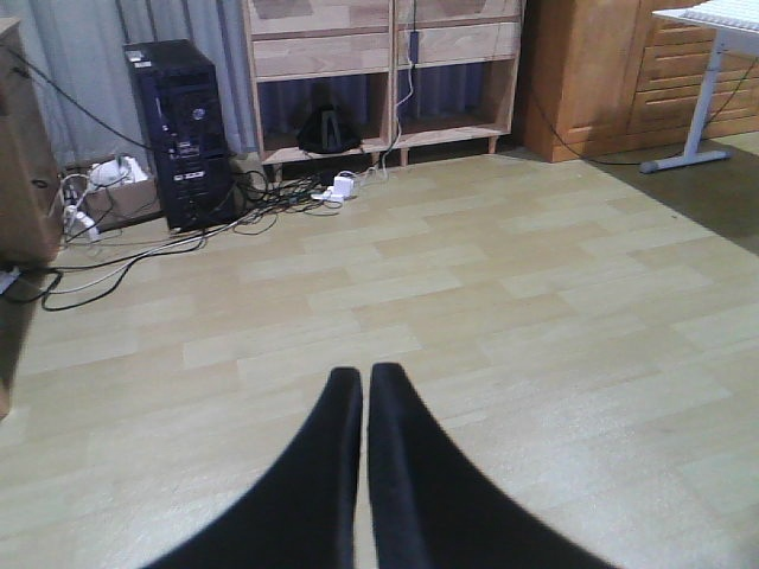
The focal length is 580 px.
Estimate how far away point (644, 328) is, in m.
1.611
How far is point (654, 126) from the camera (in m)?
2.784
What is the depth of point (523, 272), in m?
1.879
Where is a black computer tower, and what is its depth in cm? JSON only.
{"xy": [172, 76], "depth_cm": 190.5}
